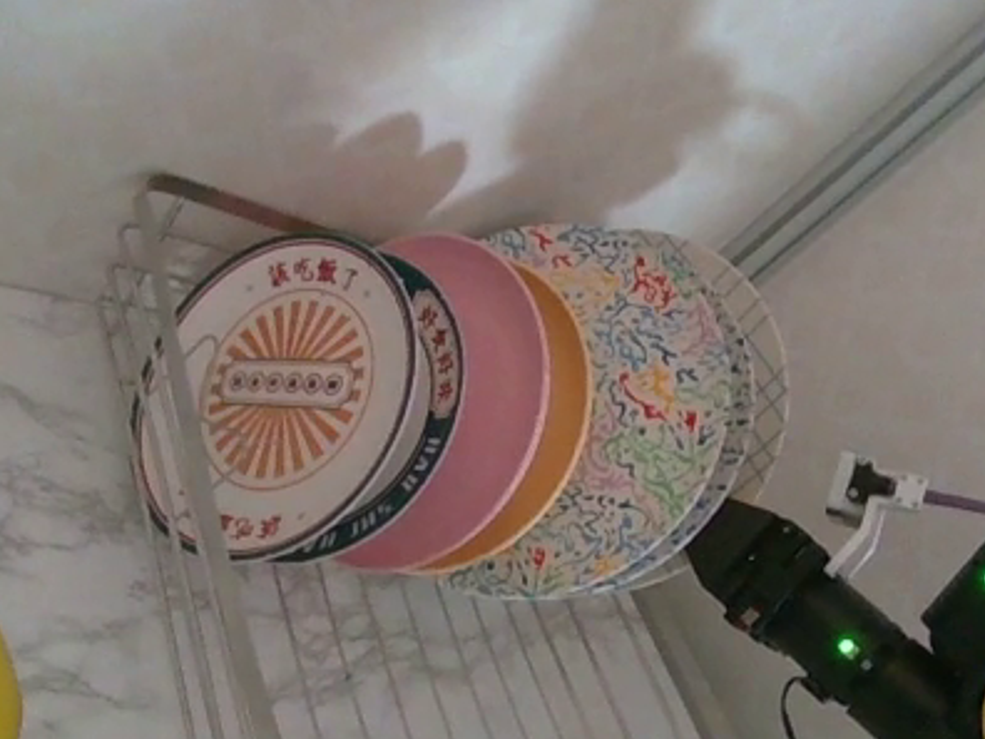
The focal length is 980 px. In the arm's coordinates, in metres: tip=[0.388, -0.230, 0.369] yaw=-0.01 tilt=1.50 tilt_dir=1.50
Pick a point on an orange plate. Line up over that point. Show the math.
Orange plate: at (563, 436)
Going straight down, the gripper lands: below the picture
Offset right in the picture ~ 0.186 m
Offset up in the picture ~ 0.349 m
Picture right, in the arm's axes = (cos(yaw), sin(yaw)) = (cos(-0.01), sin(-0.01)) = (1.000, -0.010)
Picture up, in the arm's axes = (-sin(yaw), cos(yaw)) = (0.010, 1.000)
Move = offset right * picture right + offset up * picture up = 0.186 * (1.000, -0.010) + 0.349 * (0.010, 1.000) = (0.189, 0.347) m
Target = tip + move = (0.388, -0.230) + (0.189, 0.347) = (0.577, 0.117) m
Distance to move = sqrt(0.189**2 + 0.347**2) = 0.395 m
Already lined up (within 0.02 m)? 0.395 >= 0.02, so no
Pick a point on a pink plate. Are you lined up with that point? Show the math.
Pink plate: at (498, 431)
Going straight down, the gripper lands: below the picture
Offset right in the picture ~ 0.150 m
Offset up in the picture ~ 0.335 m
Picture right, in the arm's axes = (cos(yaw), sin(yaw)) = (cos(-0.01), sin(-0.01)) = (1.000, -0.010)
Picture up, in the arm's axes = (-sin(yaw), cos(yaw)) = (0.010, 1.000)
Move = offset right * picture right + offset up * picture up = 0.150 * (1.000, -0.010) + 0.335 * (0.010, 1.000) = (0.153, 0.334) m
Target = tip + move = (0.388, -0.230) + (0.153, 0.334) = (0.541, 0.104) m
Distance to move = sqrt(0.153**2 + 0.334**2) = 0.367 m
Lined up (within 0.02 m)? 0.367 >= 0.02, so no
